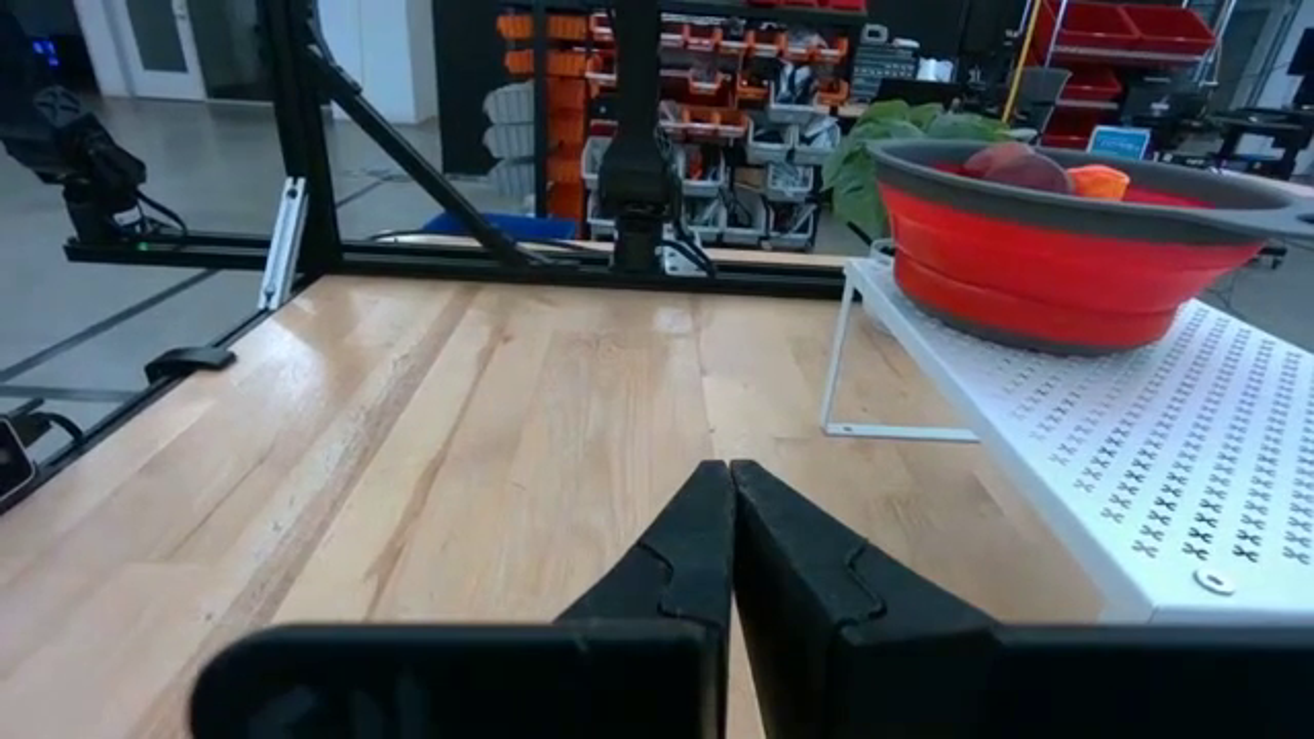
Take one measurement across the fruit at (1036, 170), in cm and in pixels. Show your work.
Real size ~ 3.6 cm
Endpoints: (995, 164), (1067, 176)
Apparent size = sqrt((1067 - 995)**2 + (176 - 164)**2) = 73 px
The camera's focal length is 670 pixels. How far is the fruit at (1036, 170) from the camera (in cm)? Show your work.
Depth = focal length * real size / apparent size = 670 * 3.6 / 73 = 33.0 cm
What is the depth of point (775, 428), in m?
0.52
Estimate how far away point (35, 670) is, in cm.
29.1
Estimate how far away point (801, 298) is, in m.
0.79
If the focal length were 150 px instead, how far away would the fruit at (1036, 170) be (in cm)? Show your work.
Depth = focal length * real size / apparent size = 150 * 3.6 / 73 = 7.4 cm
